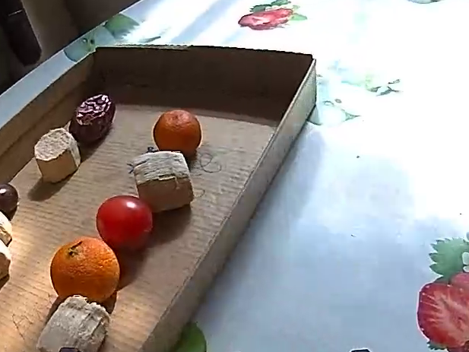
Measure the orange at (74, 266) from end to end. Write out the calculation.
Actual span ≈ 3.4 cm
Edge pixels: (50, 263), (119, 272)
Span in pixels = √((119 - 50)² + (272 - 263)²) = 70 px
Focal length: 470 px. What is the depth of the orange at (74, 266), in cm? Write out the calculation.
Distance = focal length × actual span / span in pixels = 470 × 3.4 / 70 = 22.8 cm
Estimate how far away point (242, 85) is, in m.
0.319
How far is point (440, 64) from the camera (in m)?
0.317
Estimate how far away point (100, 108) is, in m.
0.319
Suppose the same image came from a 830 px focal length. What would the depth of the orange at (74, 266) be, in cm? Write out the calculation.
Distance = focal length × actual span / span in pixels = 830 × 3.4 / 70 = 40.3 cm
